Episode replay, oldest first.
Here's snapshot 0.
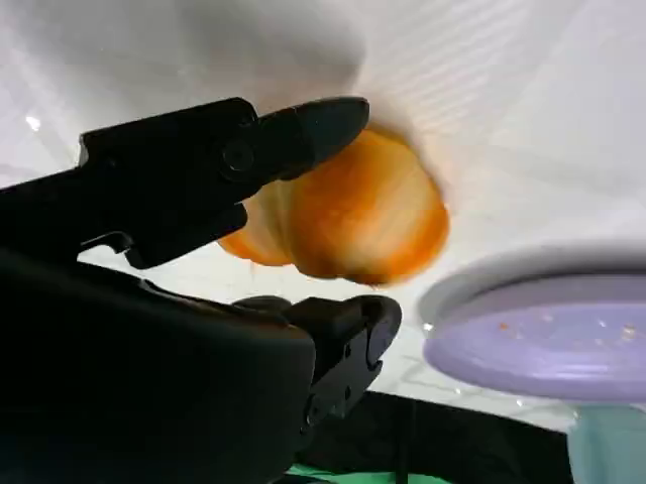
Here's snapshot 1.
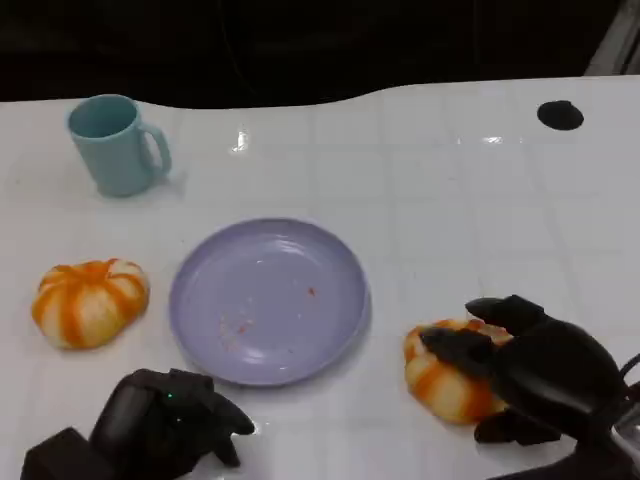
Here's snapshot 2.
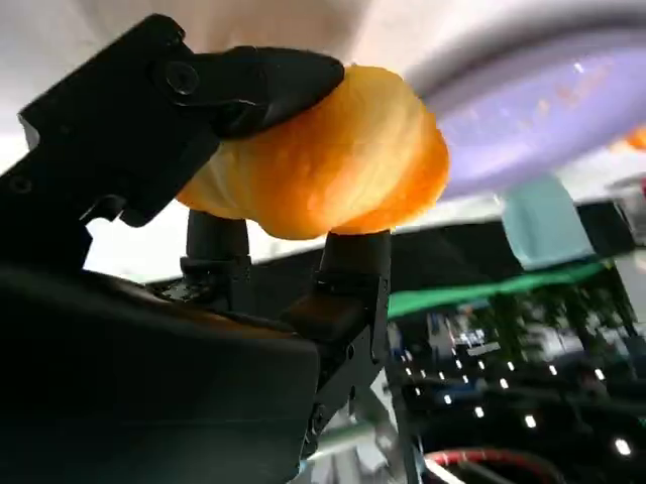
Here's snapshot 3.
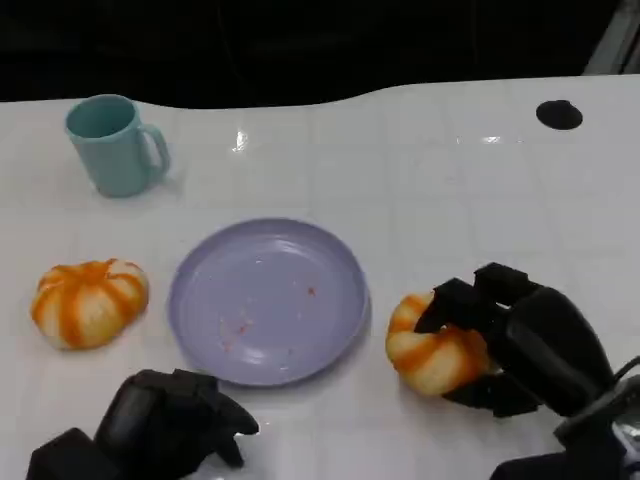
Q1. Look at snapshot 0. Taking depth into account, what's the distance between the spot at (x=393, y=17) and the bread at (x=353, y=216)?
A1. about 2.4 in

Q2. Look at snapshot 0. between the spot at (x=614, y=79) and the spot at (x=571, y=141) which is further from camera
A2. the spot at (x=571, y=141)

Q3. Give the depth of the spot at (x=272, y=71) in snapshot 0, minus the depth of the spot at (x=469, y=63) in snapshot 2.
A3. -2.4 in

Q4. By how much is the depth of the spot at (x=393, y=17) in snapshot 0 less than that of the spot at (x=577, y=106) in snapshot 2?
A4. 5.8 in

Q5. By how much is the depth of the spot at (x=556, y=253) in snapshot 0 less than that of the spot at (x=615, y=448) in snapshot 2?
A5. 135.8 in

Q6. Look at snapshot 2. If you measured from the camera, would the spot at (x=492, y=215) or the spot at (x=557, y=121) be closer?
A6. the spot at (x=557, y=121)

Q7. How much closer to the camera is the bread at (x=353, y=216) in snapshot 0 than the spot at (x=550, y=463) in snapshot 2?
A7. 148.4 in

